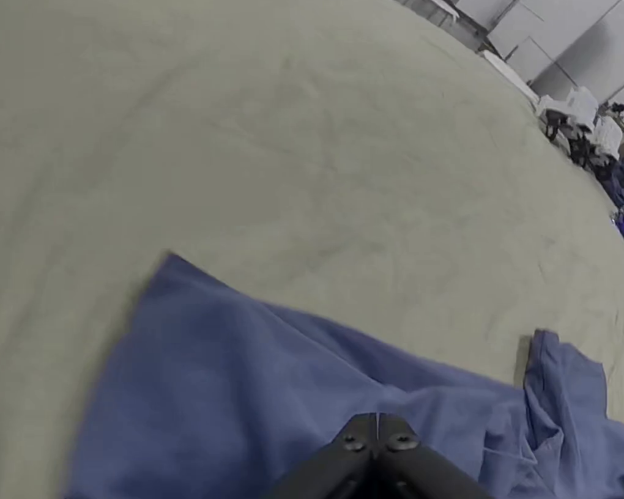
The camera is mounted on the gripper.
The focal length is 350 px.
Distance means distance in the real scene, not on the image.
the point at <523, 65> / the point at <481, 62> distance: 344.7cm
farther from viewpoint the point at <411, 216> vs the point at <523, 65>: the point at <523, 65>
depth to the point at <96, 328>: 13.6cm
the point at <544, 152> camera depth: 61.0cm
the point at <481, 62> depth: 81.2cm
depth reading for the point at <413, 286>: 22.9cm
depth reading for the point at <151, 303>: 14.5cm
